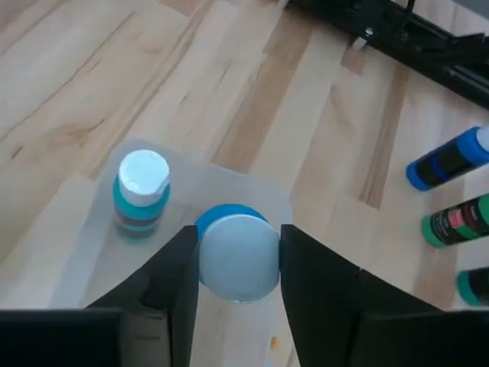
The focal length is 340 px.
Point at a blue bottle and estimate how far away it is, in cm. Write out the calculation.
Position in the image: (474, 149)
Endpoints: (459, 136), (474, 168)
Size in pixels = √((474 − 459)² + (168 − 136)²) = 35 px
Actual size ≈ 3.1 cm
Distance from the camera = focal length × actual size ÷ size in pixels = 340 × 3.1 ÷ 35 = 30.1 cm
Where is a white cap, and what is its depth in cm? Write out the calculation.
Position in the image: (144, 168)
Endpoints: (143, 149), (143, 206)
Size in pixels = 206 − 149 = 57 px
Actual size ≈ 3.1 cm
Distance from the camera = focal length × actual size ÷ size in pixels = 340 × 3.1 ÷ 57 = 18.5 cm
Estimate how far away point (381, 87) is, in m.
0.401
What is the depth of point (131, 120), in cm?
30.8
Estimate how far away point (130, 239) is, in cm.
26.4
